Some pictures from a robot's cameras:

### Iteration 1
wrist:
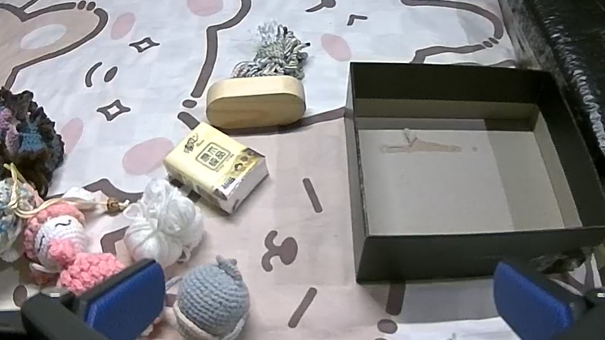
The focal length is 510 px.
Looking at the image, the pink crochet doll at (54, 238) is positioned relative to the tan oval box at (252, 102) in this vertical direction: down.
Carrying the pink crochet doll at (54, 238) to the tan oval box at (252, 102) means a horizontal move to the right in the frame.
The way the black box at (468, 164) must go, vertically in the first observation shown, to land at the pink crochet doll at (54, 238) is down.

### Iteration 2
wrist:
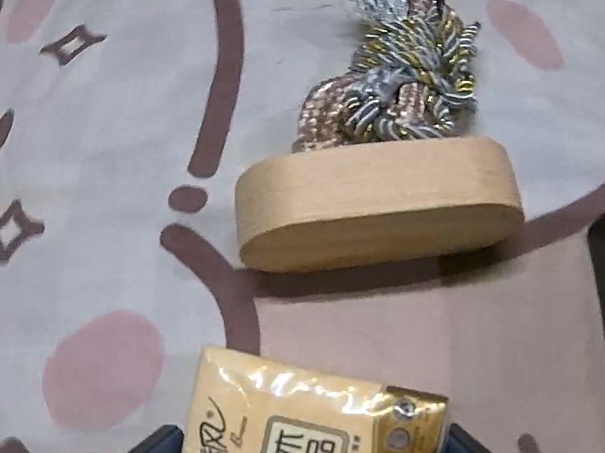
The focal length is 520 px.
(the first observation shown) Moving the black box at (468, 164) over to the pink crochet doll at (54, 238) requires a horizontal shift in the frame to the left.
